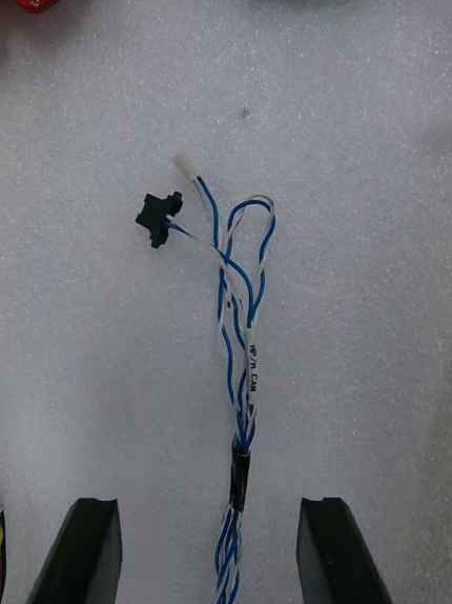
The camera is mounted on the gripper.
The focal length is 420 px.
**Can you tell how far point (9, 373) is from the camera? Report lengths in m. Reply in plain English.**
The range from the camera to point (9, 373) is 0.125 m.

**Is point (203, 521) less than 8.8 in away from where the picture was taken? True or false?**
true

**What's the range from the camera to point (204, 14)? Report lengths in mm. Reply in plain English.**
Point (204, 14) lies at roughly 114 mm from the camera.

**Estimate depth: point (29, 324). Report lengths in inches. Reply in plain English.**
The distance from the camera to point (29, 324) is 4.9 in.

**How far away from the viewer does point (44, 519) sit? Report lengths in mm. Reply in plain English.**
Point (44, 519) has a depth from the camera of 127 mm.

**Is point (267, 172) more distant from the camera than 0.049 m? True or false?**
true

